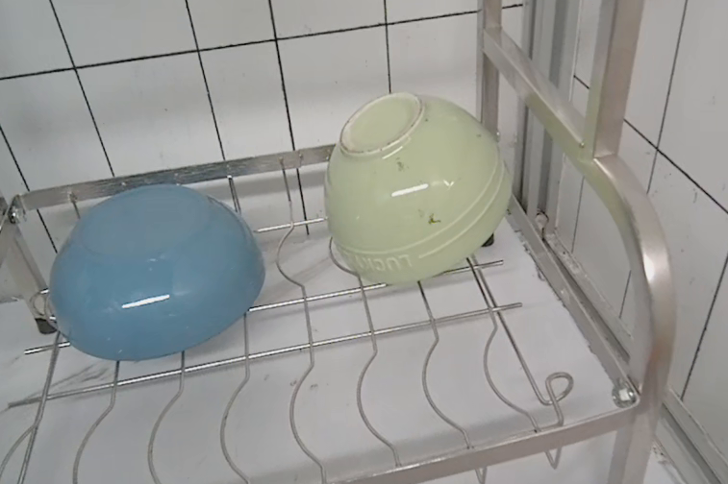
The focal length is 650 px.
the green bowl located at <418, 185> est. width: 4.0 inches
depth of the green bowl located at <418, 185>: 13.6 inches
